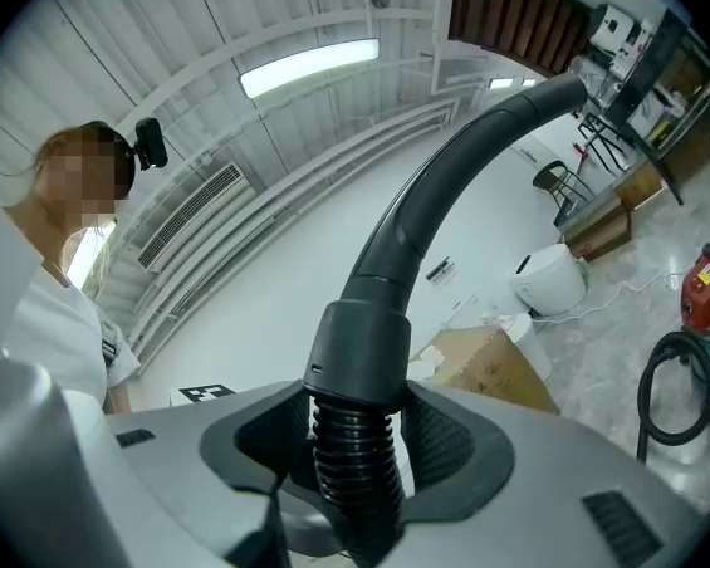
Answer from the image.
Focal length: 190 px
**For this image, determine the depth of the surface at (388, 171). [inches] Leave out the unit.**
84.5

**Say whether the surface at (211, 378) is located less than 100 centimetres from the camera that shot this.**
No

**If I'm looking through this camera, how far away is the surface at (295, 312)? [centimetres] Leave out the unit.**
177.7

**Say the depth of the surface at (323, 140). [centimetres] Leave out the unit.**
183.2

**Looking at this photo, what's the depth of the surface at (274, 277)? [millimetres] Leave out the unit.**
1902

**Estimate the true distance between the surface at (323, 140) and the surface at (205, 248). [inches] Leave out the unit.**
66.3

